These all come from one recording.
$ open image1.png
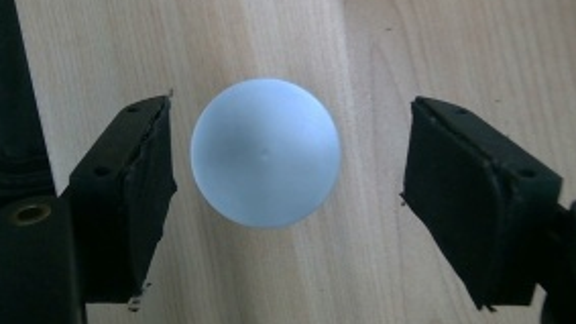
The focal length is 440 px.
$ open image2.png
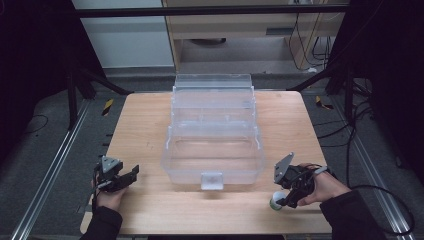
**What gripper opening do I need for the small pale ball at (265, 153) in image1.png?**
0.040 meters

